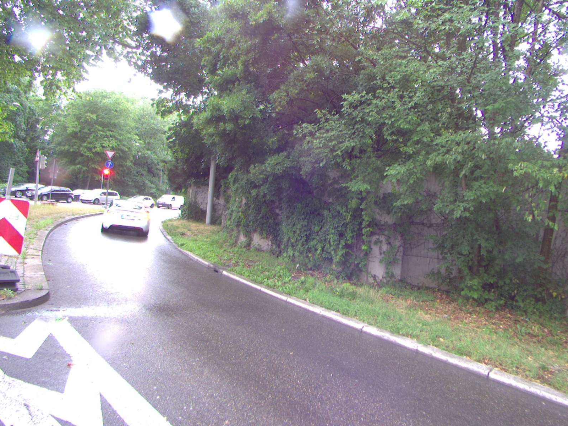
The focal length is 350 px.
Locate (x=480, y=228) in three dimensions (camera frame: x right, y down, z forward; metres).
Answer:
(4.17, 0.32, 7.16)

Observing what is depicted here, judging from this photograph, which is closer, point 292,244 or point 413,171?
point 413,171

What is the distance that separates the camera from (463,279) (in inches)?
345

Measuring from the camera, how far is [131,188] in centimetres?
6501

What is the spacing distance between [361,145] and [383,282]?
13.5 ft

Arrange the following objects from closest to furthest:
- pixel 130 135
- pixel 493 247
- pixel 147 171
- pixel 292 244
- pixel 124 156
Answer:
pixel 493 247 → pixel 292 244 → pixel 124 156 → pixel 130 135 → pixel 147 171

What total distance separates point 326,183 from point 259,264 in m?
3.05

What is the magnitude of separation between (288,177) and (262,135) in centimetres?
130

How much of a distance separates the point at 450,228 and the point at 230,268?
19.8ft

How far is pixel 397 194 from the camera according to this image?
9179mm

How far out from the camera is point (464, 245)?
713 cm

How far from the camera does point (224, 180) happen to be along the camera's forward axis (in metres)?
21.6

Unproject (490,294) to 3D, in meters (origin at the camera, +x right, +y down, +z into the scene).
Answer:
(4.43, 1.69, 7.23)

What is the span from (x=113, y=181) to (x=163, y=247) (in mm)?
53300

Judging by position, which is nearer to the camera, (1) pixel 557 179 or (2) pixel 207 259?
(1) pixel 557 179

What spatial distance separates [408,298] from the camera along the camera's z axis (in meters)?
7.80

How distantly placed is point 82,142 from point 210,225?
152 ft

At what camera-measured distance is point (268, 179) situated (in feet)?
31.7

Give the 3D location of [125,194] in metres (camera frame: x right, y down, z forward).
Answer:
(-28.43, -3.27, 65.36)

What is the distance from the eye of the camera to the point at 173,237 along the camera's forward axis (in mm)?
16227

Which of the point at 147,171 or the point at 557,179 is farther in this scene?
the point at 147,171

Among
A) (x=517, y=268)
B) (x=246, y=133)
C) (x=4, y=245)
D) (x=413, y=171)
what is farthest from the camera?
(x=246, y=133)

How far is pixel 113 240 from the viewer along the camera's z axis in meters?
14.8
